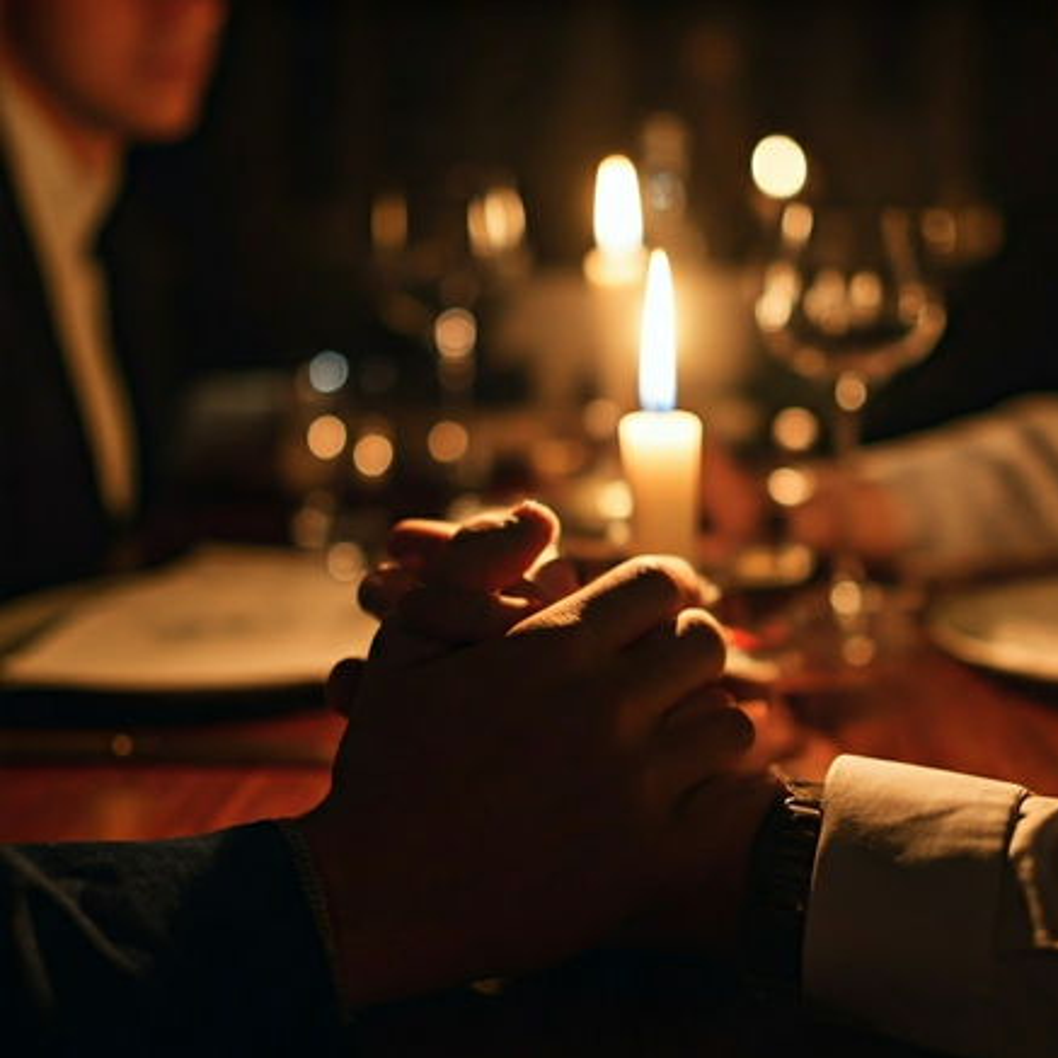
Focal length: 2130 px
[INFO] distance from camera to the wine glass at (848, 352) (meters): 0.978
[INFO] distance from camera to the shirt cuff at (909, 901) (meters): 0.579
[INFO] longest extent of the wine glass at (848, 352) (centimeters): 20.4
